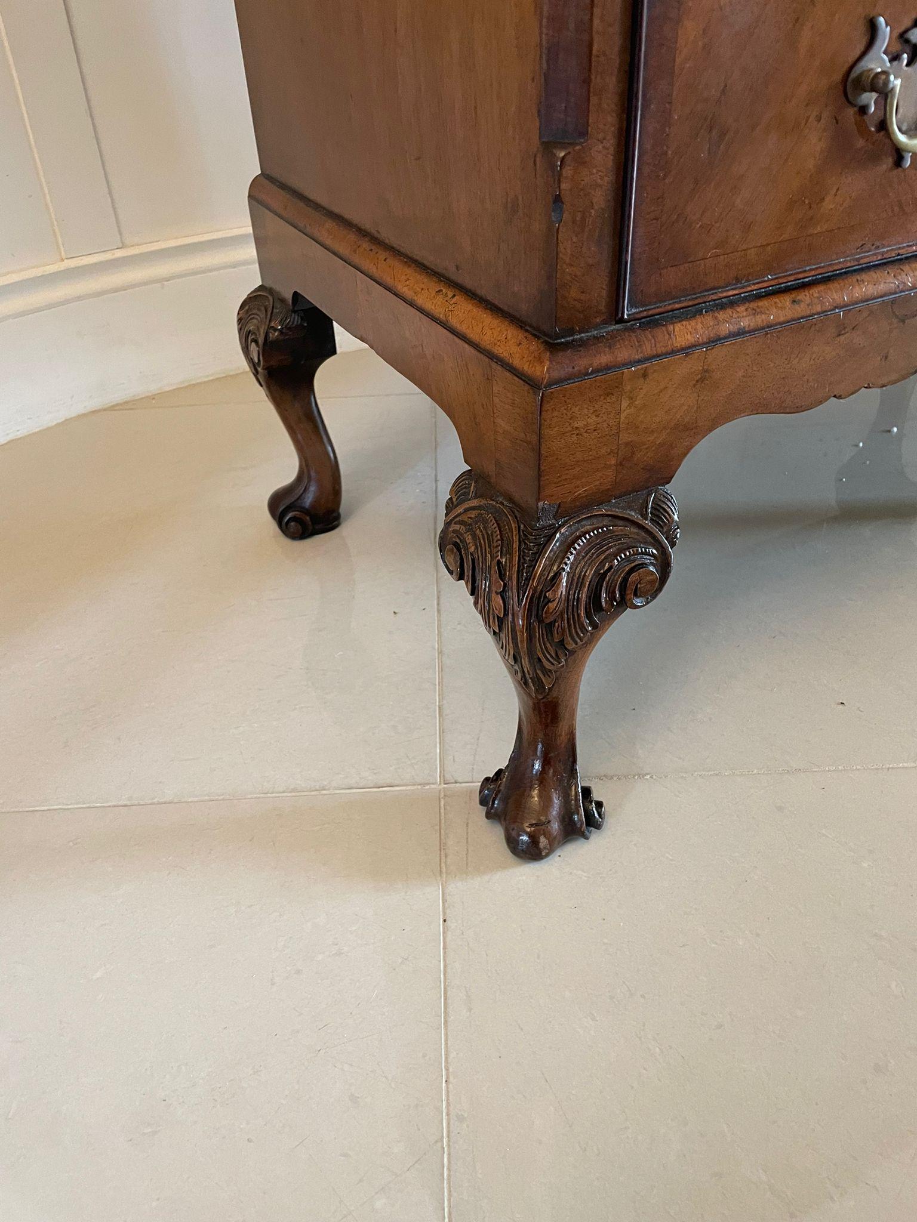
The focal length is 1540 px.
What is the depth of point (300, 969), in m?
0.813
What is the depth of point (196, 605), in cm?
104.1
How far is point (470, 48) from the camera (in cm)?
71.8
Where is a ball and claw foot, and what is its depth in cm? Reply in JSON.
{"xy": [553, 632], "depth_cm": 78.1}
